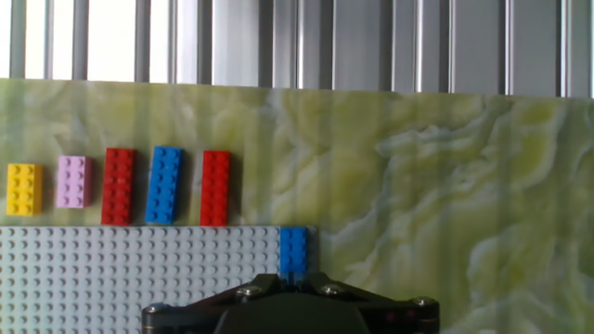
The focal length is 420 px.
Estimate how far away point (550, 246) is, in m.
0.280
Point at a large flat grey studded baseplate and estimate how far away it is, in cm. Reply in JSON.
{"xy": [130, 273], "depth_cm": 26.8}
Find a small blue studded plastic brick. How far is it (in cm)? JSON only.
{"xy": [292, 250], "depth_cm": 26.4}
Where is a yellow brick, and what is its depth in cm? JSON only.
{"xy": [22, 189], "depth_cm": 25.8}
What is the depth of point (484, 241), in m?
0.278
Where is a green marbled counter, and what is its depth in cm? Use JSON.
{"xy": [436, 186], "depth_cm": 27.7}
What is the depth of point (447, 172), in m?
0.278
